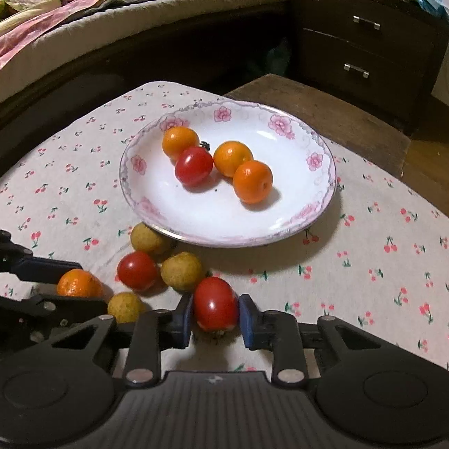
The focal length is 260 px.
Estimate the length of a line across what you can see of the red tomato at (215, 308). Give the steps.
Real size ≈ 3.1 cm
Edge pixels: (213, 276), (217, 331)
Size in pixels = sqrt((217 - 213)^2 + (331 - 276)^2) = 55 px
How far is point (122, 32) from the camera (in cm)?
31.1
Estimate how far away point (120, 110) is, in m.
0.317
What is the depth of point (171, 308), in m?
0.173
